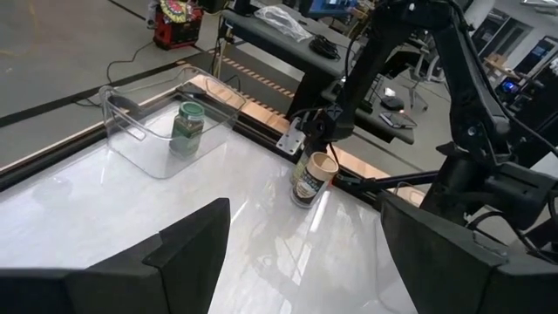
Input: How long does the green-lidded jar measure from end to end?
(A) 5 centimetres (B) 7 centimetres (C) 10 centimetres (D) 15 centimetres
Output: C
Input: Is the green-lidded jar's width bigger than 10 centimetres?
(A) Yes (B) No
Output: B
